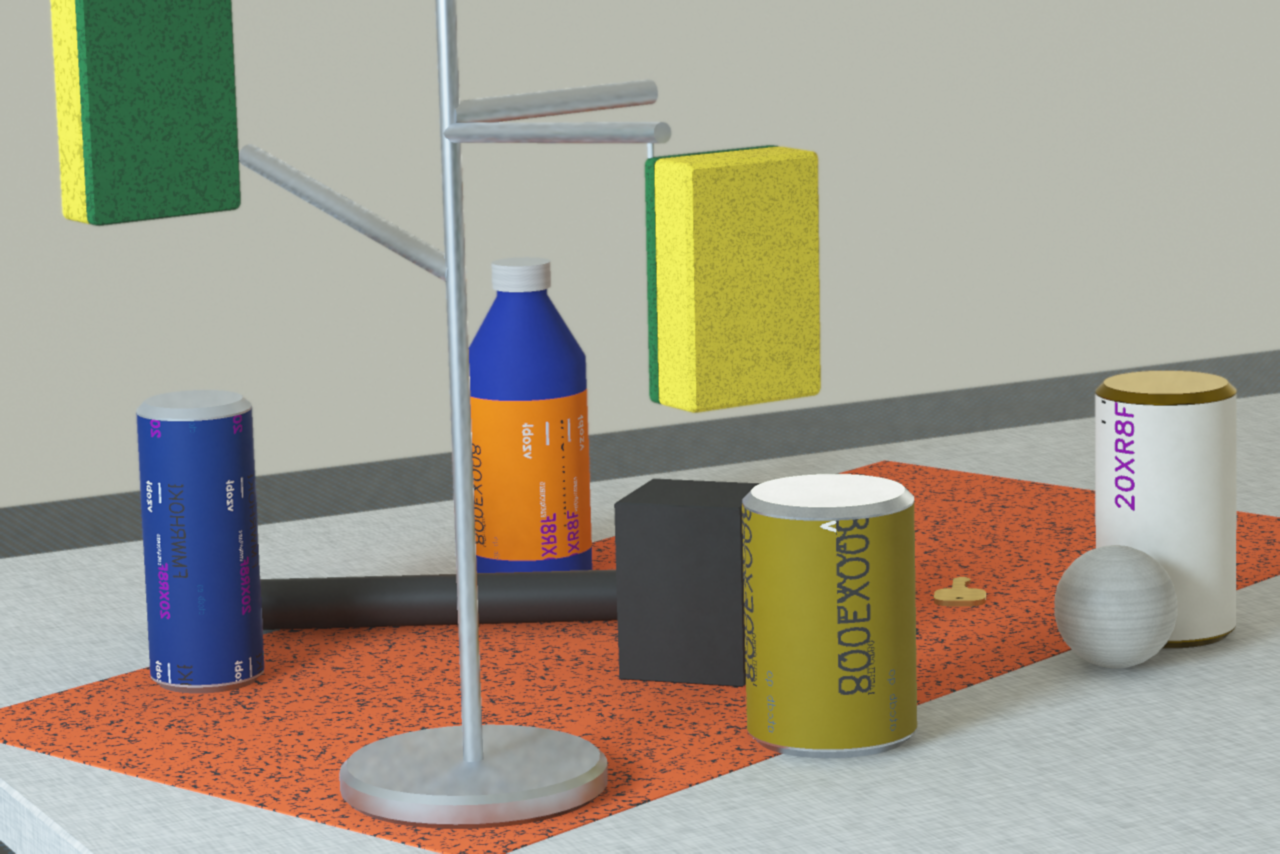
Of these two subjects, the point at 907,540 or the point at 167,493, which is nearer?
the point at 907,540

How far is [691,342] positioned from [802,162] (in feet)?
0.266

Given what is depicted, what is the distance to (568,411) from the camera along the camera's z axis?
6.447 feet

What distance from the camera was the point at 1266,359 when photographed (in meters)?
7.436

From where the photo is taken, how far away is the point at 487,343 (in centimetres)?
196.3

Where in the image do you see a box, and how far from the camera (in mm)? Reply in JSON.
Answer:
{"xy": [681, 582], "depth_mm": 1775}

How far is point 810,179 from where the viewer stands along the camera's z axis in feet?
4.794

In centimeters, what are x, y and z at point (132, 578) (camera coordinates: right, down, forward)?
(-26.5, 7.9, 202.4)

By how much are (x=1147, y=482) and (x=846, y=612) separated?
0.227 metres

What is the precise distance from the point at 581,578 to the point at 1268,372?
554.9 cm

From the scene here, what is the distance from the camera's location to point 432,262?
5.207 ft

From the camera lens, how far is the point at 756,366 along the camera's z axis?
146.0cm

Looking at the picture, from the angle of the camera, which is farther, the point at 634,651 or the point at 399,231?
the point at 634,651

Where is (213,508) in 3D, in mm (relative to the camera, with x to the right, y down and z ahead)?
(-195, 37, 1772)

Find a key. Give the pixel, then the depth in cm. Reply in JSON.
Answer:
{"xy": [960, 594], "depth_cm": 192.6}

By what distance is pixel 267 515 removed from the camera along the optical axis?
20.720ft

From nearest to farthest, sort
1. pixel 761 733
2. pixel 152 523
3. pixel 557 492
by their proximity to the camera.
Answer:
pixel 761 733, pixel 152 523, pixel 557 492

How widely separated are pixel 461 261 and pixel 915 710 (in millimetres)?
288

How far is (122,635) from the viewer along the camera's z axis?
6.254 feet
